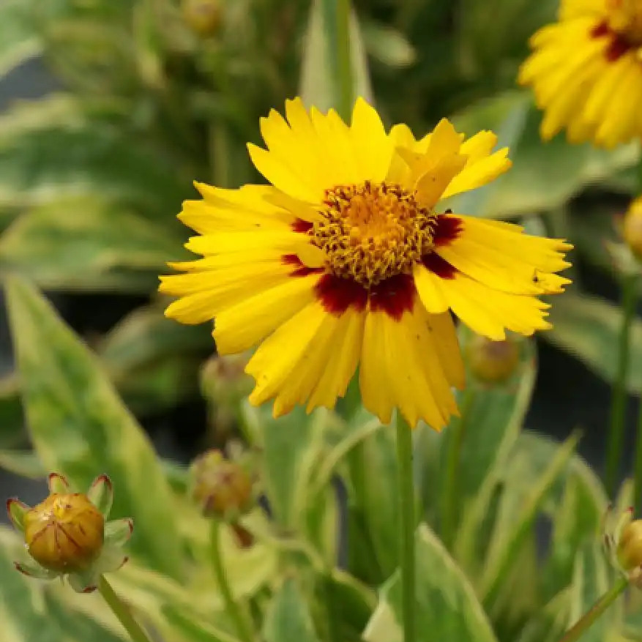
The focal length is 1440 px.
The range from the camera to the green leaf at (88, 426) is 229 mm.
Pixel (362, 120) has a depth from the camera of 167 mm.
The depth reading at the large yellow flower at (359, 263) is 156 mm.
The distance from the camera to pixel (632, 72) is 200 mm.
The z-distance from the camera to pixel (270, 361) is 153 mm.
